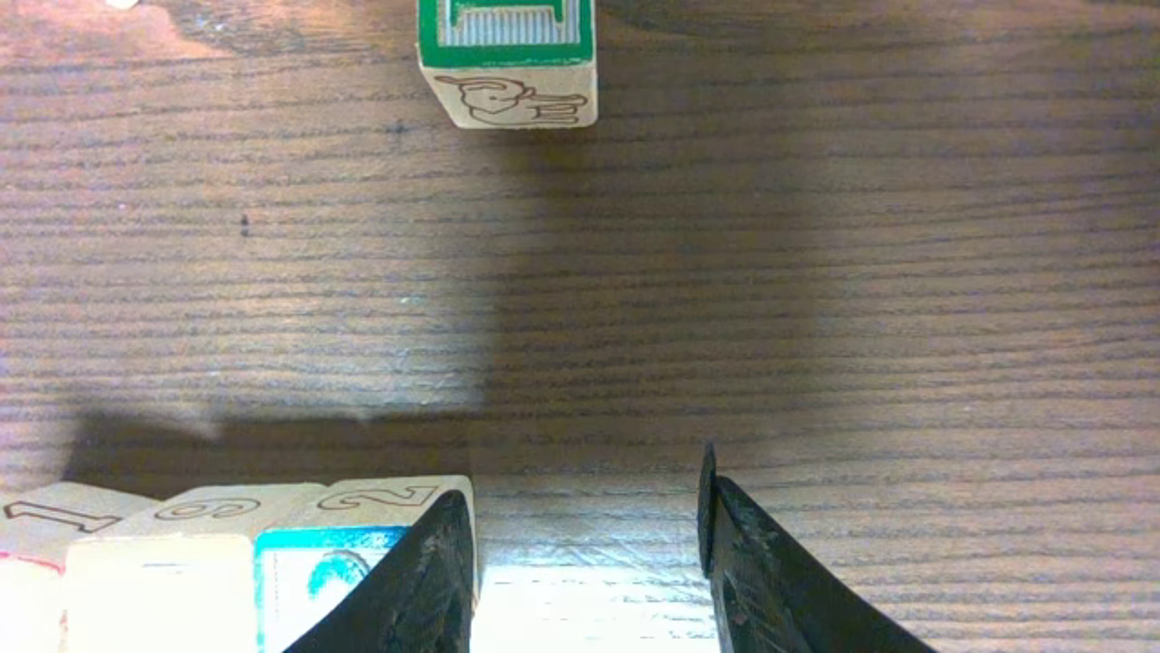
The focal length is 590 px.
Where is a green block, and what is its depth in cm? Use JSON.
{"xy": [508, 53], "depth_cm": 9.2}
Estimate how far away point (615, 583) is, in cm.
12.2
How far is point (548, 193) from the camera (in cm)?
12.2
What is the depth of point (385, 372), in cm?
12.2
